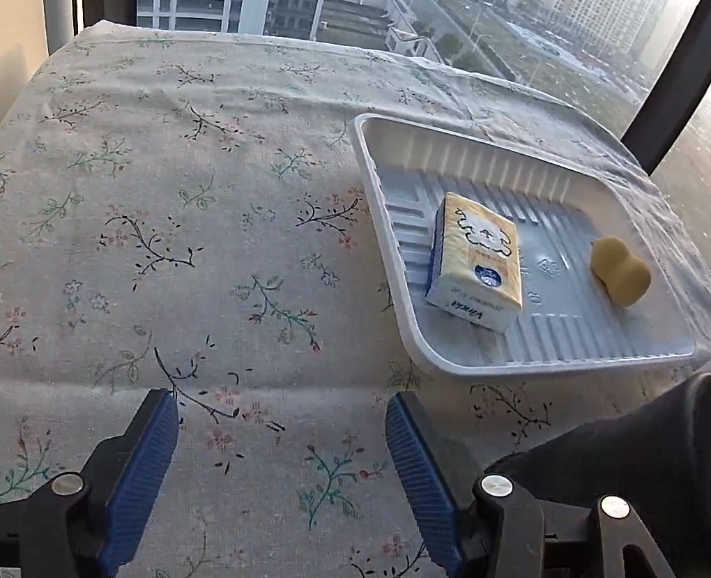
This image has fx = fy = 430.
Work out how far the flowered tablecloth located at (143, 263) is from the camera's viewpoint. 7.7in.
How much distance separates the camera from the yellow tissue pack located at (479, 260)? 8.9in.
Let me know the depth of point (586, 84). 33.0in.
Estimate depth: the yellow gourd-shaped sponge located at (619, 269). 11.3in.
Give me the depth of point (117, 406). 5.9in.
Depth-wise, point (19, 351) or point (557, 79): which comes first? Point (19, 351).
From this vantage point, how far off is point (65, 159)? 8.5in.
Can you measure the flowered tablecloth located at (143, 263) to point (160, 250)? 0.5in.
